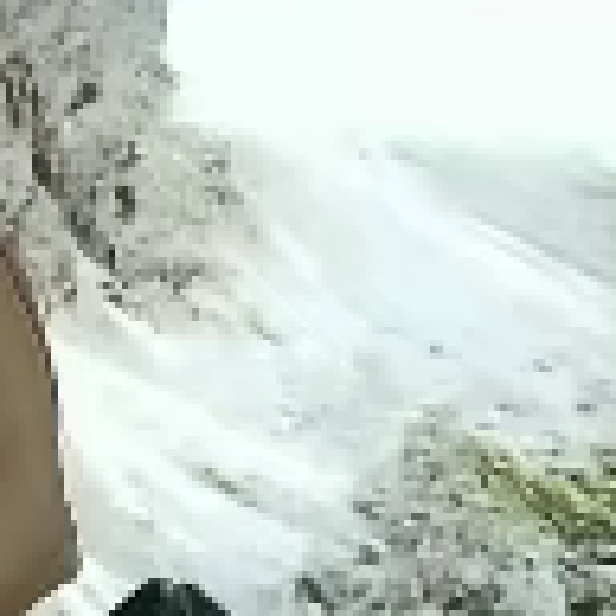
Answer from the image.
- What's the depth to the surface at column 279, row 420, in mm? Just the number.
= 363
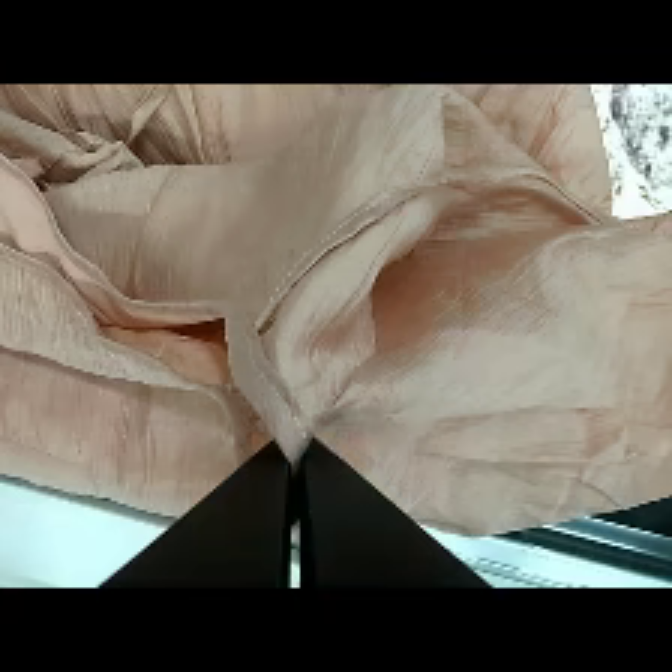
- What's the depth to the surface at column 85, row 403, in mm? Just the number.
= 399
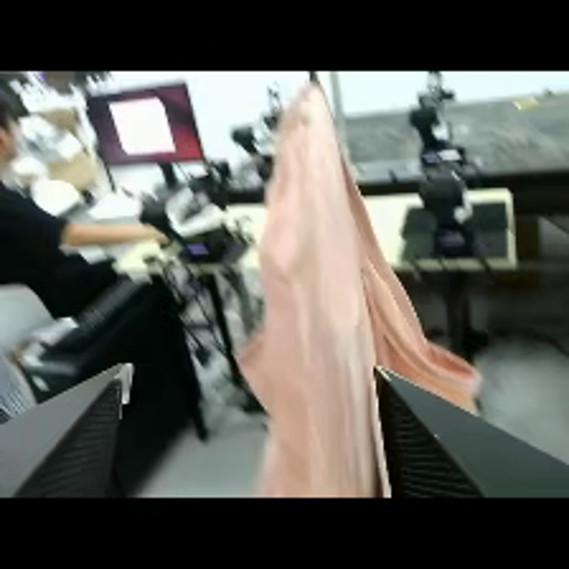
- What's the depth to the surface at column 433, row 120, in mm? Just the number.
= 2719
